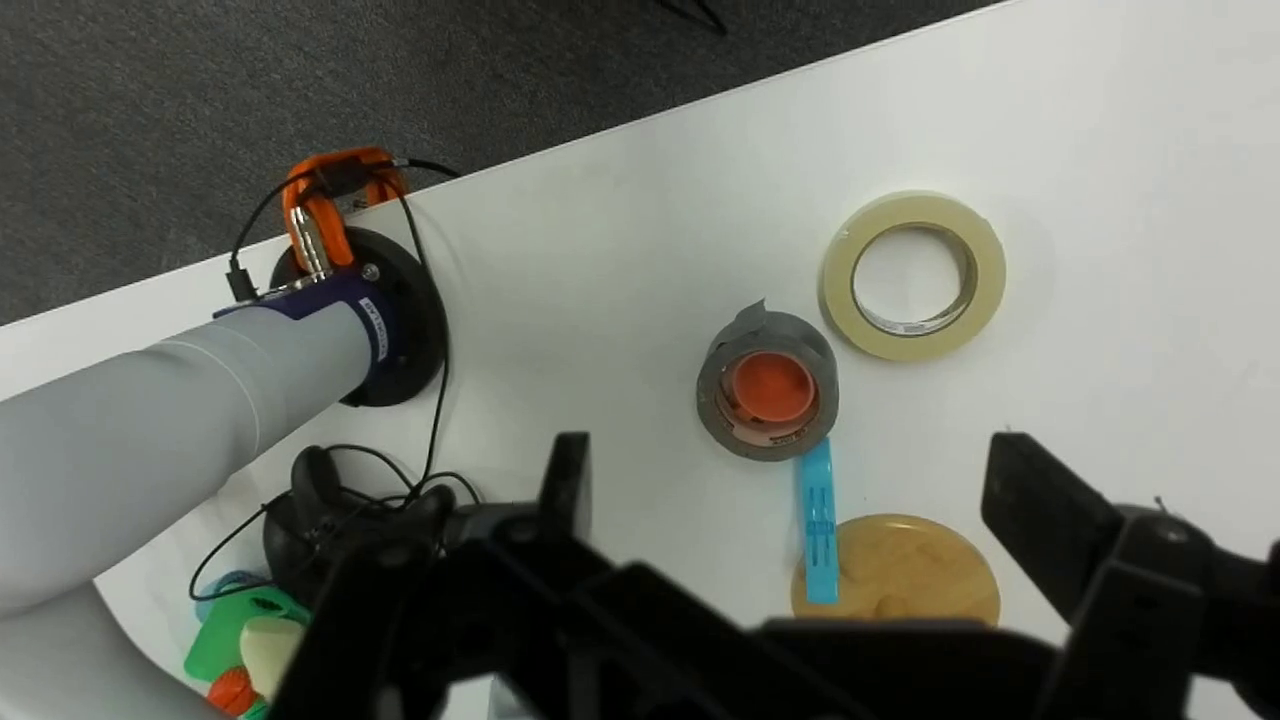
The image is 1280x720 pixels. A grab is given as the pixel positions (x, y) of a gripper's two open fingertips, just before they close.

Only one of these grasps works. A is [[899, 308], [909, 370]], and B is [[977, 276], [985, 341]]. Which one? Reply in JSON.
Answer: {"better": "A", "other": "finger_hits_object"}

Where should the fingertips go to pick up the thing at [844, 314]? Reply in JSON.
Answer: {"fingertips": [[939, 295], [953, 357]]}

